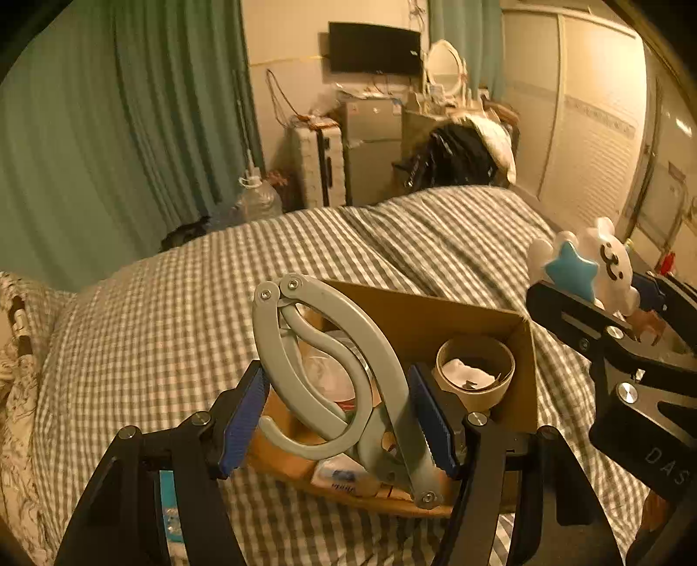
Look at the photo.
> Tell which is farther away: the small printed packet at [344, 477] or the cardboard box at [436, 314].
cardboard box
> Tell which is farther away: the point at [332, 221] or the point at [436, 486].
point at [332, 221]
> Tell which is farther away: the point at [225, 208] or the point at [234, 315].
point at [225, 208]
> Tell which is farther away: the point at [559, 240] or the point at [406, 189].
point at [406, 189]
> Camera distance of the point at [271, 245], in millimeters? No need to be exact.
449
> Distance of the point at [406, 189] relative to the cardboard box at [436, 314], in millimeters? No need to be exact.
1087
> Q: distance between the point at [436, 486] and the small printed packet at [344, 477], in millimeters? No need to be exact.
105
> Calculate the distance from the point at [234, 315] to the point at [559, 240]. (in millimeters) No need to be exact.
372
